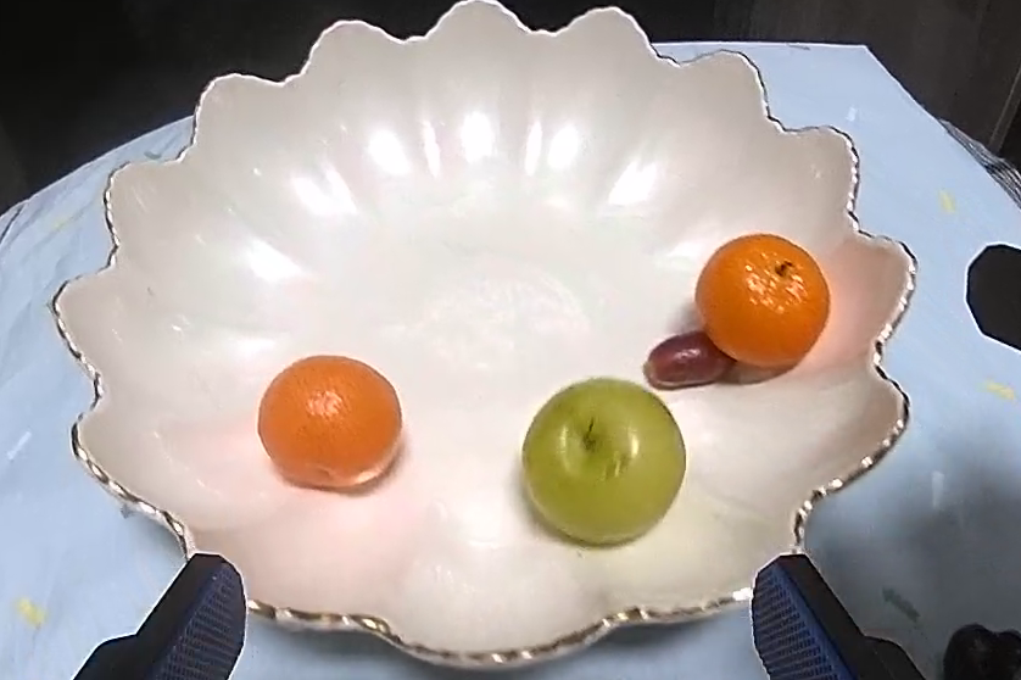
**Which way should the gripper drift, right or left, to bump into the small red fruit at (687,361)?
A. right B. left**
A.

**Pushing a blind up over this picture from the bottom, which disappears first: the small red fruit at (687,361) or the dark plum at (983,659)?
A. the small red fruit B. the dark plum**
B.

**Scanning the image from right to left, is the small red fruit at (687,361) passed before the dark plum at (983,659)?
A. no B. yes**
A.

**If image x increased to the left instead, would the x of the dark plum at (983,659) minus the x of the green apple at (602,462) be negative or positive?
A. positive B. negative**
B.

